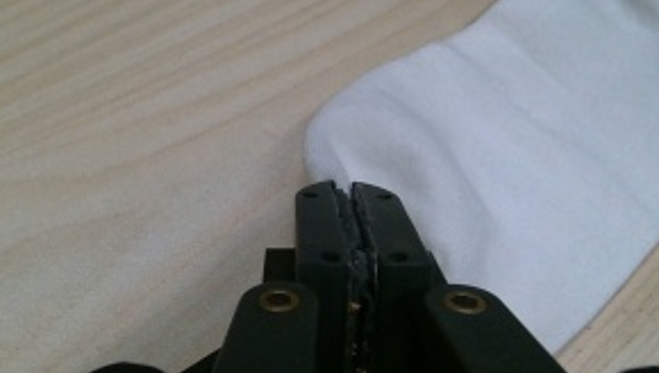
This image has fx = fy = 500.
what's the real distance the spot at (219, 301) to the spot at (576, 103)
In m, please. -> 0.120 meters
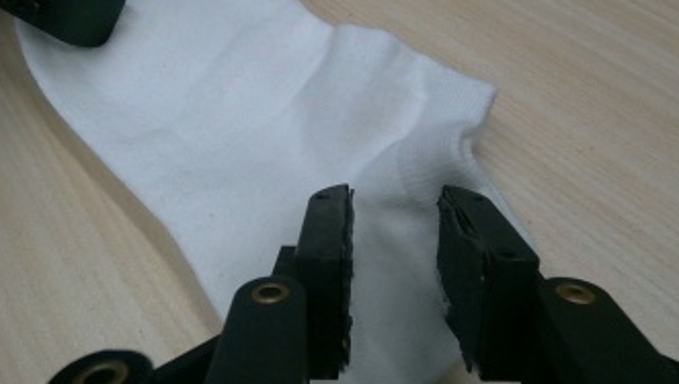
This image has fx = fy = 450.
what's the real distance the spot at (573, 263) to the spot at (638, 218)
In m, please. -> 0.023 meters
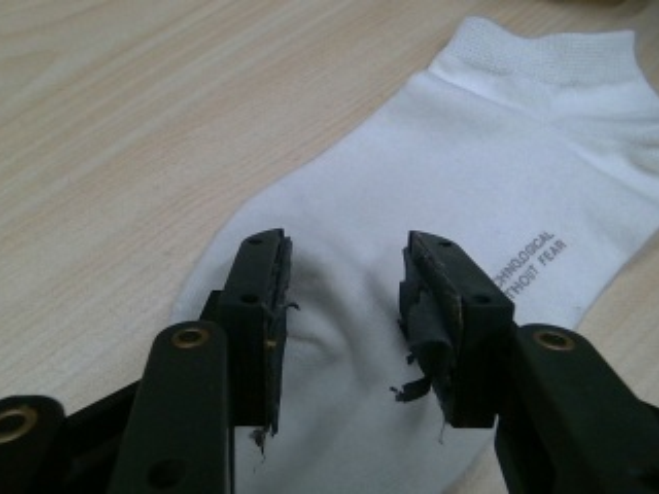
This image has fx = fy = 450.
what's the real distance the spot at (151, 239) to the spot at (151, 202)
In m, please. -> 0.012 meters
